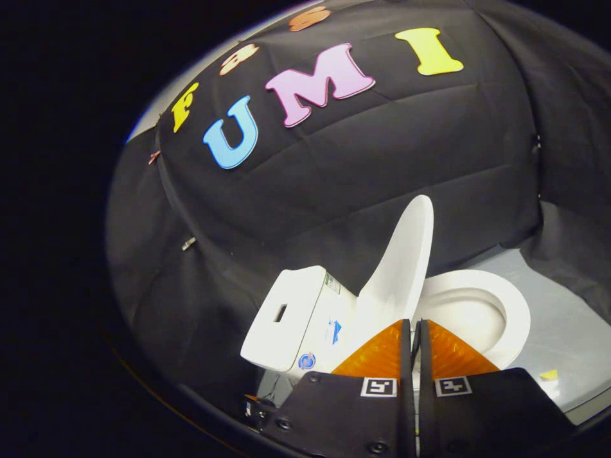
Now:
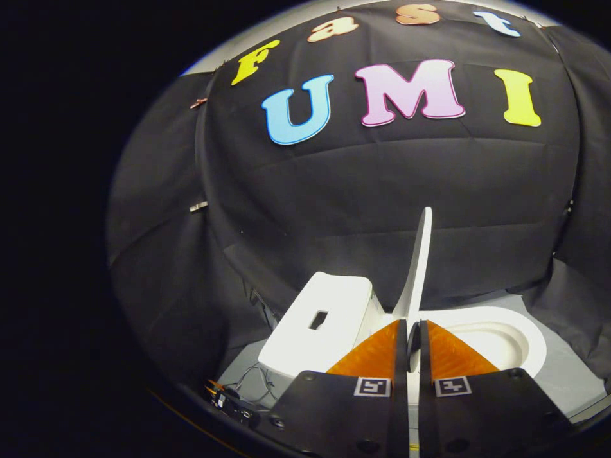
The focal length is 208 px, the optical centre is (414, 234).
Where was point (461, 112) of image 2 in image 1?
[371, 82]
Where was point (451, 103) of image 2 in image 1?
[358, 78]
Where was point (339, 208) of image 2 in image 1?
[296, 206]
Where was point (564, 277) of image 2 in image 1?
[558, 221]
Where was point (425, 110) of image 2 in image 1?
[336, 94]
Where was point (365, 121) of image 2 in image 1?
[286, 123]
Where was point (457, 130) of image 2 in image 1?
[374, 99]
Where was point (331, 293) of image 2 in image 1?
[291, 287]
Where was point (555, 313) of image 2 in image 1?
[560, 263]
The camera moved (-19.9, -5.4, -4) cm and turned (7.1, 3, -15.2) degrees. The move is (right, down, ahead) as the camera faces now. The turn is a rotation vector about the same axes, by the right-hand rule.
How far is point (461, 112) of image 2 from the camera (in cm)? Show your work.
In image 1: (371, 82)
Lens distortion: too large to triangulate
Depth by eye ~ 61.2 cm
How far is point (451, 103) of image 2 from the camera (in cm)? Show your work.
In image 1: (358, 78)
Lens distortion: too large to triangulate
Depth by eye ~ 59.5 cm
